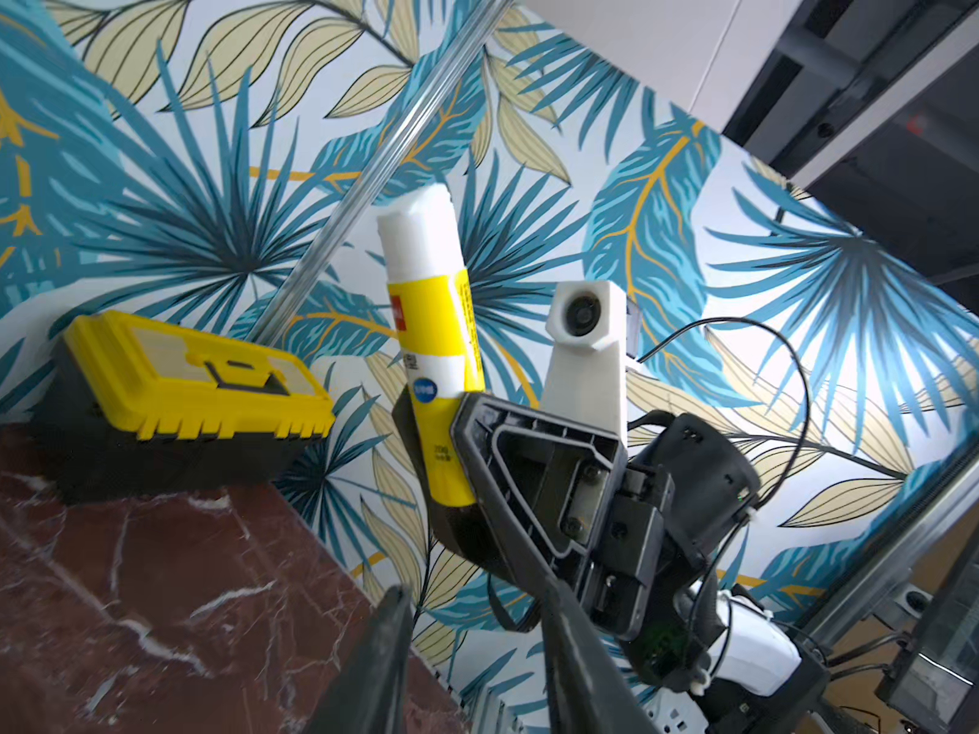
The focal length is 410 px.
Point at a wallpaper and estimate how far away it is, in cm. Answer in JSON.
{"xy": [131, 151], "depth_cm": 47.8}
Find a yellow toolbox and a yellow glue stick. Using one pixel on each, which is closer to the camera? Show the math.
Yellow toolbox: at (172, 408), depth ≈ 49.2 cm
Yellow glue stick: at (417, 222), depth ≈ 11.4 cm
Comparison: 11.4 < 49.2
Closer to the camera: yellow glue stick
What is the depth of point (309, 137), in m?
0.652
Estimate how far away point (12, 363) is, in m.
0.513
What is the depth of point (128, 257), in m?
0.550
